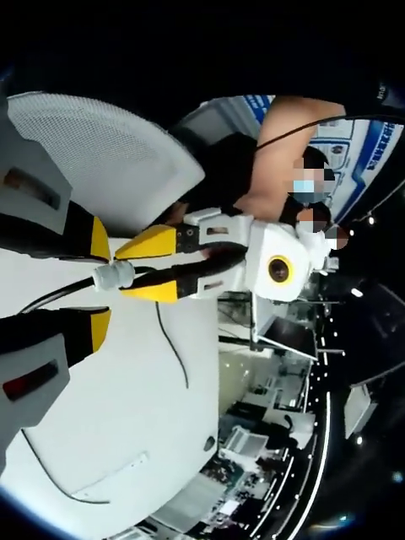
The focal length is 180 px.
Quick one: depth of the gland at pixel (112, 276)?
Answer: The depth is 0.114 meters.
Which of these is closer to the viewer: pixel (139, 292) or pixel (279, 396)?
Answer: Pixel (139, 292) is closer.
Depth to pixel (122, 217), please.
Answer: Close to 0.345 meters.
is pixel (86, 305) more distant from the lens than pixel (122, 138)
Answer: yes
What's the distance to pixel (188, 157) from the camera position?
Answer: 0.263 meters from the camera.
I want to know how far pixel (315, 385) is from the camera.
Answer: 3.467 meters.
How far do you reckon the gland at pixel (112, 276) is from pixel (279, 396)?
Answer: Best guess: 5.095 meters.
